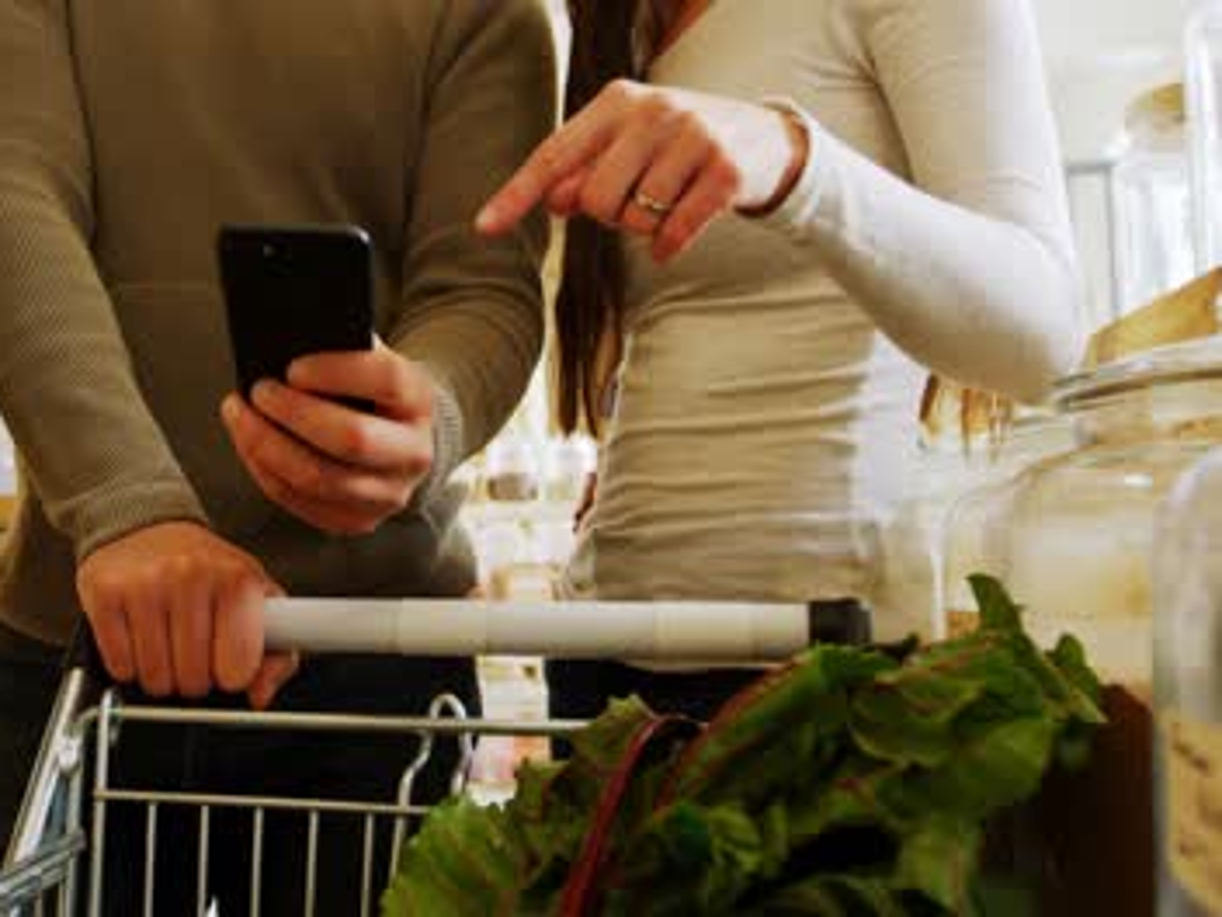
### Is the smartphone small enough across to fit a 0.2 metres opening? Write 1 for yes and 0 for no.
1

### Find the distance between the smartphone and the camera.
approximately 1.01 metres

